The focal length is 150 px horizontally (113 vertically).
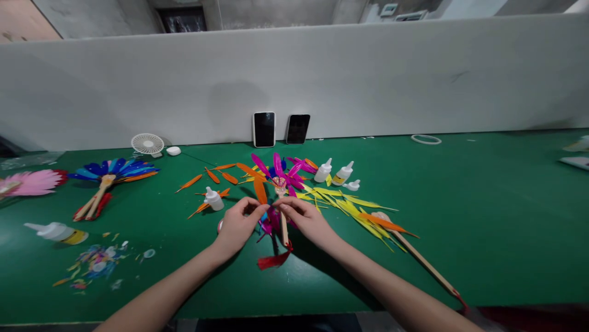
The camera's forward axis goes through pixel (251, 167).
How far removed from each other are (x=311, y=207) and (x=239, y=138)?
17.39 inches

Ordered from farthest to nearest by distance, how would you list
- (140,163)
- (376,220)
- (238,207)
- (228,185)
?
1. (140,163)
2. (228,185)
3. (376,220)
4. (238,207)

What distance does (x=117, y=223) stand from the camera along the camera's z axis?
33.9 cm

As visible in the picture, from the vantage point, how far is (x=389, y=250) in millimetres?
267

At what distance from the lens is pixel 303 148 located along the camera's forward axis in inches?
22.45

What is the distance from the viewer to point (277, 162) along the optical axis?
1.092 feet

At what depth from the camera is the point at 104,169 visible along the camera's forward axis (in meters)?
0.454

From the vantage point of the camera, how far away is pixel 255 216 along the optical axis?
23.8cm

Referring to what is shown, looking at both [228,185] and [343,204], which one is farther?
[228,185]

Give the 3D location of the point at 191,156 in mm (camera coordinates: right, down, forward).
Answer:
(-228, -58, 564)

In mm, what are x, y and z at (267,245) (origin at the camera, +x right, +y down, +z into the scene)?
(32, 194, 281)

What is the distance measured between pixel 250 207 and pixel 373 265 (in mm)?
200

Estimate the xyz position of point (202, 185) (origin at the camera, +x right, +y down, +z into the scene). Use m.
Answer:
(-0.139, 0.068, 0.425)

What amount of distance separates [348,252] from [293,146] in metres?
0.466

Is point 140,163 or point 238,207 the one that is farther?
point 140,163

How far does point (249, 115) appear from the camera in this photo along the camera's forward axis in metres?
0.522

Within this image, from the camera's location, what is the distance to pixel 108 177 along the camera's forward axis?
16.84 inches

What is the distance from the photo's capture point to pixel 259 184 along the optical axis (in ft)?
0.814

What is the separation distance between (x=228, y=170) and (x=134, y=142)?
0.335m

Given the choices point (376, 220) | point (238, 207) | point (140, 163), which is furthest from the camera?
point (140, 163)

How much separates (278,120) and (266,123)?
5.2 centimetres

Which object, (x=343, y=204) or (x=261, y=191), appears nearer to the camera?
(x=261, y=191)

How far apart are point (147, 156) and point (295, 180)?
0.562 metres
